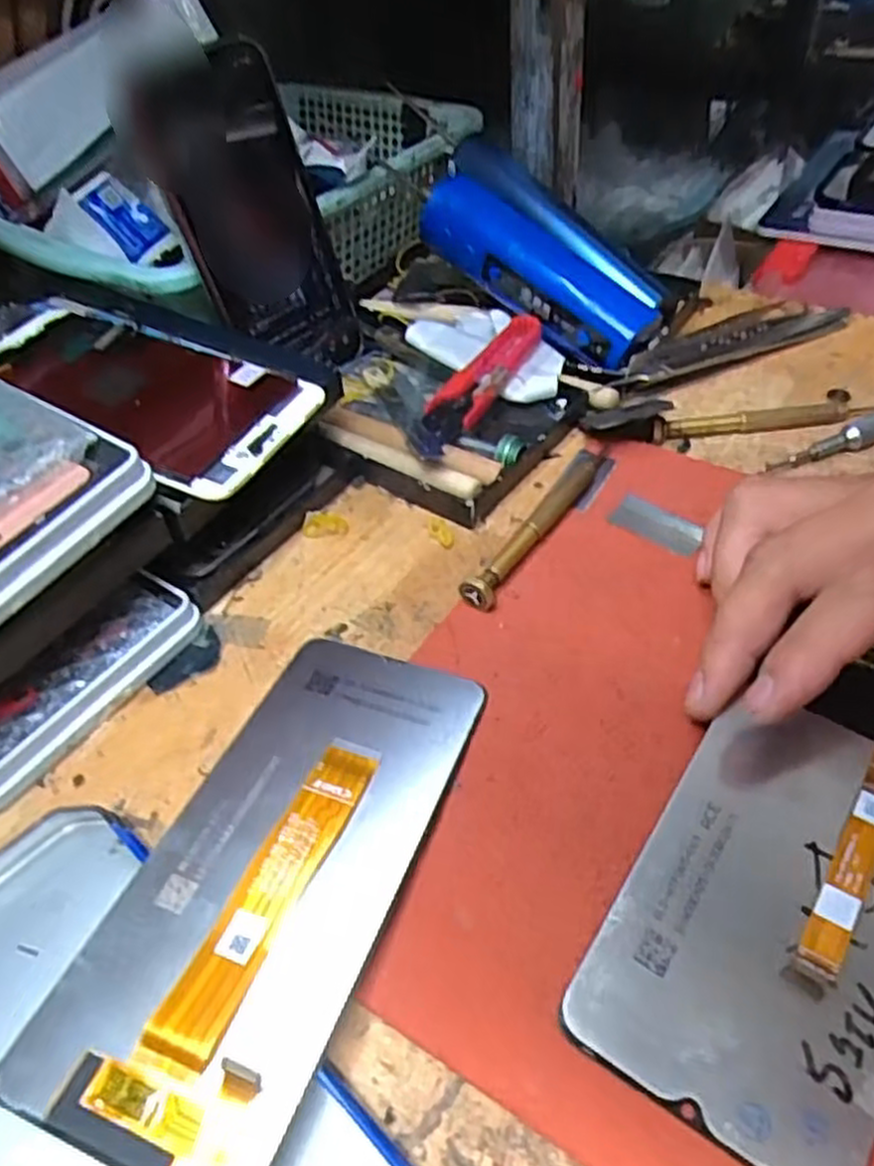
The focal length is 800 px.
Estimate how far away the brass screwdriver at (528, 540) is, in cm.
32.0
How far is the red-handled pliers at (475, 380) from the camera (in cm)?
37.3
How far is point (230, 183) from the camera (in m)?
0.371
